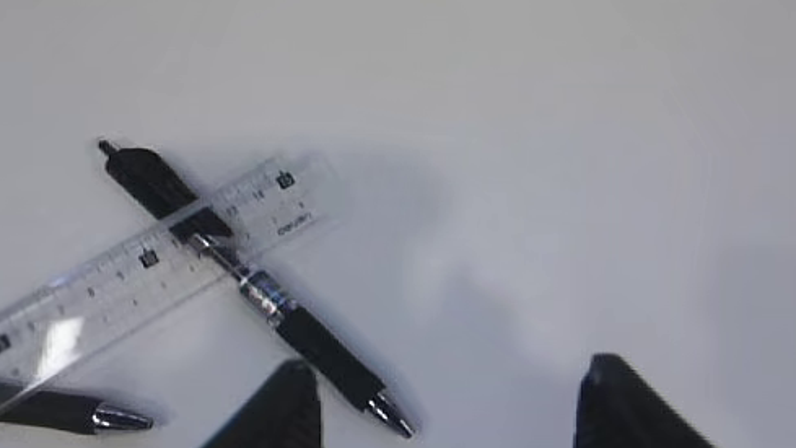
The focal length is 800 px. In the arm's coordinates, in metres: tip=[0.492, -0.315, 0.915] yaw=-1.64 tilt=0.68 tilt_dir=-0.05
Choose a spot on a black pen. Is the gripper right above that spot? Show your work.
Black pen: at (256, 290)
Going straight down, the gripper lands at: (445, 401)
Offset right in the image: about -0.061 m
Offset up in the image: about 0.035 m
Image right, in the arm's axes = (cos(yaw), sin(yaw)) = (cos(-1.64), sin(-1.64)) = (-0.069, -0.998)
Image up, in the arm's axes = (-sin(yaw), cos(yaw)) = (0.998, -0.069)
Move = offset right * image right + offset up * image up = -0.061 * (-0.069, -0.998) + 0.035 * (0.998, -0.069) = (0.039, 0.058) m
Target = tip + move = (0.492, -0.315) + (0.039, 0.058) = (0.531, -0.257) m
Length of the move = sqrt(0.039^2 + 0.058^2) = 0.070 m
Lined up (within 0.02 m)? 0.070 >= 0.02, so no
